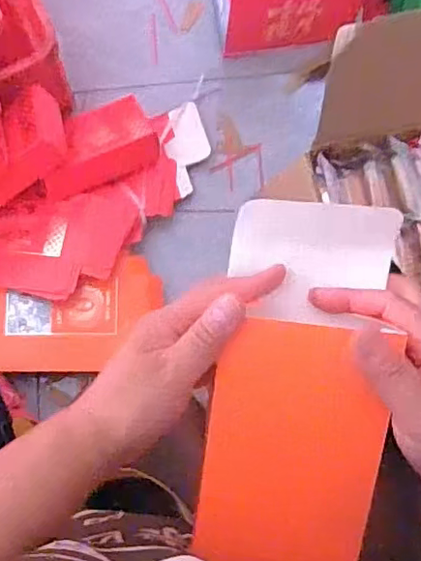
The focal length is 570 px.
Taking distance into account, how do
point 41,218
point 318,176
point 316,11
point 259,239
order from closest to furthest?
point 259,239 → point 318,176 → point 41,218 → point 316,11

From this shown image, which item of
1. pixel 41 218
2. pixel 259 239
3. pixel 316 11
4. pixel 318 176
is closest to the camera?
pixel 259 239

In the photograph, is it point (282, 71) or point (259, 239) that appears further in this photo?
point (282, 71)

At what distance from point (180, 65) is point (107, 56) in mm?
121

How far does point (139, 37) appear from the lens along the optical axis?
98.6cm

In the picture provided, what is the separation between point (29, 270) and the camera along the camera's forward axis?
0.807 m

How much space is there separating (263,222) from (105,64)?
2.377 feet

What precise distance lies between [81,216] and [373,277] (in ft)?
1.812

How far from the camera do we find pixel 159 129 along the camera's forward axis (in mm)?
897

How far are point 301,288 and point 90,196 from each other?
1.756 feet

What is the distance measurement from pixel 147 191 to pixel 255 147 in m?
0.186

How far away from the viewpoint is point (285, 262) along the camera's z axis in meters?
0.351

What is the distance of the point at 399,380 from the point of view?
0.294 meters

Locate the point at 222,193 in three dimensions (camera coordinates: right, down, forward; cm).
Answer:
(1.3, -12.5, 90.4)

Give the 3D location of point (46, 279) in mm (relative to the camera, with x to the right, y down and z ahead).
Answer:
(-237, 0, 813)

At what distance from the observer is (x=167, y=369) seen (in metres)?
0.290

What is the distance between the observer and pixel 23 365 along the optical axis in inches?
31.36

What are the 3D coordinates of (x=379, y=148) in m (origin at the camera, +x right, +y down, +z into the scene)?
(0.189, -0.145, 0.721)

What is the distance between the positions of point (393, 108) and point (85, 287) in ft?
1.422

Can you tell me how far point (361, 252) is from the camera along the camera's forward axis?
0.354 metres

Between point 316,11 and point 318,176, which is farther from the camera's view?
point 316,11

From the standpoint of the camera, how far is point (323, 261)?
0.353 metres
